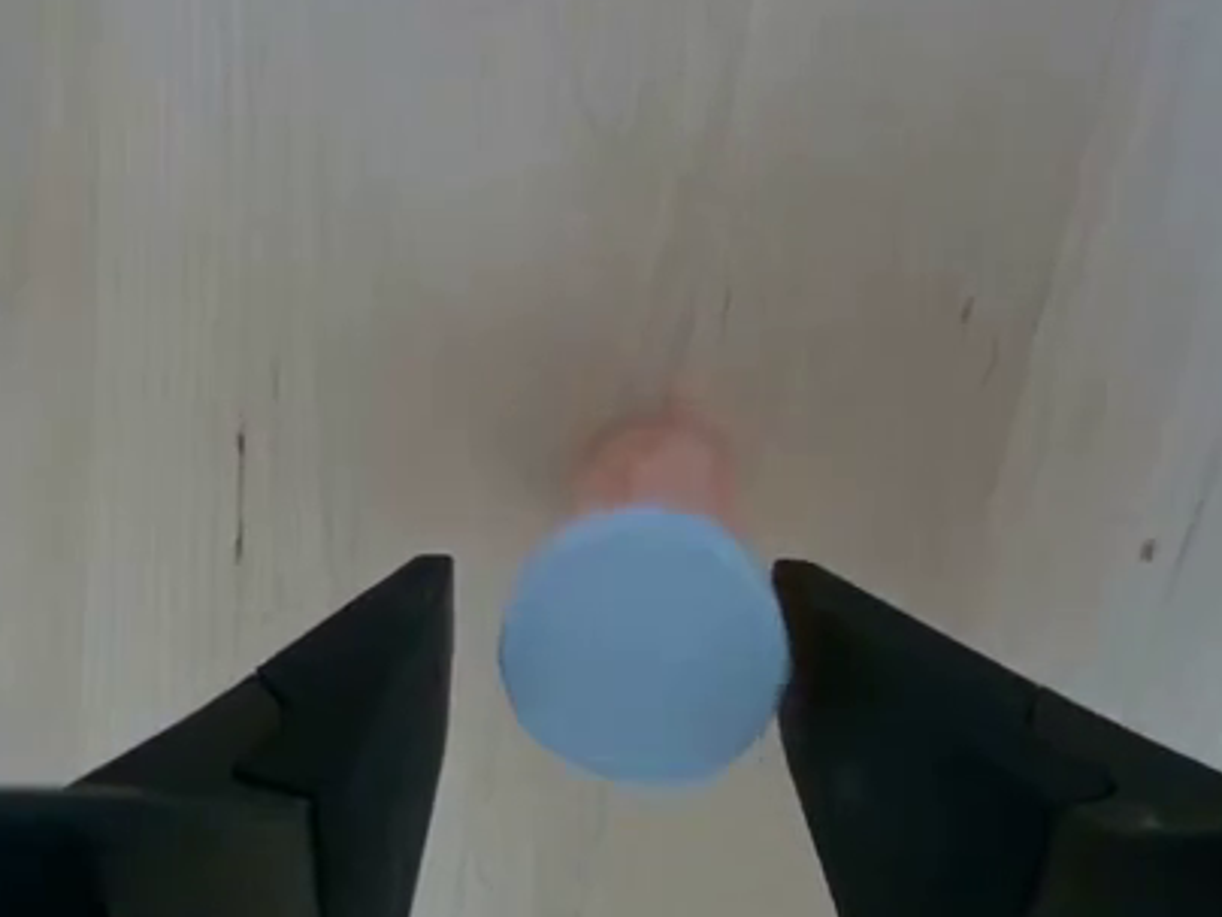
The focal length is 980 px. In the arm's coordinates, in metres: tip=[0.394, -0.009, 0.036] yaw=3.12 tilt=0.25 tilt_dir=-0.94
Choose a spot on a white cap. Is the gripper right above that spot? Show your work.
White cap: at (645, 640)
Spot straight below the gripper: (617, 608)
Error right in the image ≈ 0.004 m
Error up in the image ≈ 0.003 m
Image right, in the arm's axes = (cos(yaw), sin(yaw)) = (cos(3.12), sin(3.12)) = (-1.000, 0.022)
Image up, in the arm's axes = (-sin(yaw), cos(yaw)) = (-0.022, -1.000)
Move = error right × image right + error up × image up = 0.004 × (-1.000, 0.022) + 0.003 × (-0.022, -1.000) = (-0.004, -0.003) m
Goal = tip + move = (0.394, -0.009) + (-0.004, -0.003) = (0.390, -0.012) m
Distance to move = √((-0.004)² + (-0.003)²) = 0.005 m
Lined up (within 0.02 m)? 0.005 < 0.02, so yes
